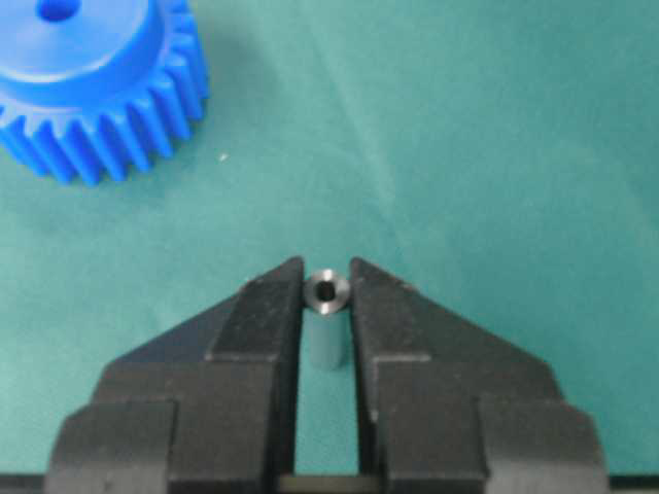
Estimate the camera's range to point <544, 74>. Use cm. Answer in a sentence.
Point <544, 74> is at a depth of 24.8 centimeters.

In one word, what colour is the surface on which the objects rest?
Green

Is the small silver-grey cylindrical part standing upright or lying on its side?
The small cylindrical part is upright.

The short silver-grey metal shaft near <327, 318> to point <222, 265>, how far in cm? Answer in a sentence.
The 3D distance between the short silver-grey metal shaft near <327, 318> and point <222, 265> comes to 8.0 centimeters.

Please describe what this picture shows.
A dark two-fingered gripper is positioned around a small silver-grey cylindrical part above a plain surface, with a blue toothed gear at the upper left.

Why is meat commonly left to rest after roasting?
Resting allows the meat to retain more of its juices when it is carved.

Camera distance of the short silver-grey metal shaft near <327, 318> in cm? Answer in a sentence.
From the lens, the short silver-grey metal shaft near <327, 318> is about 14.6 centimeters away.

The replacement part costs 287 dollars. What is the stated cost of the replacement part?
The replacement part costs 287 dollars.

